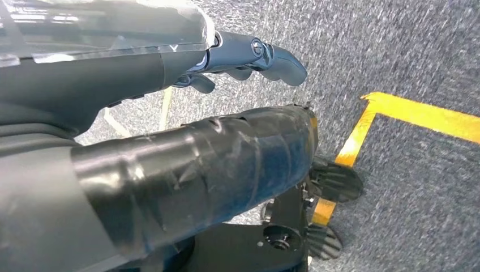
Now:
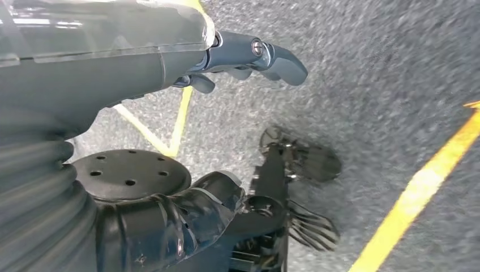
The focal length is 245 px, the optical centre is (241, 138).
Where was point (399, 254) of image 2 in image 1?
out of view
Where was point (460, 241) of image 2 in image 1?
out of view
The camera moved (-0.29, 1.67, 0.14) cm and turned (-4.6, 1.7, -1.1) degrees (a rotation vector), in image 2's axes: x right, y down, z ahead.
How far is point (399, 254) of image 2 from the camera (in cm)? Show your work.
In image 1: out of view, so can't triangulate
Estimated depth ≈ 24.8 cm
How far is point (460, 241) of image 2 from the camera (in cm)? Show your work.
In image 1: out of view, so can't triangulate
Estimated depth ≈ 21.2 cm
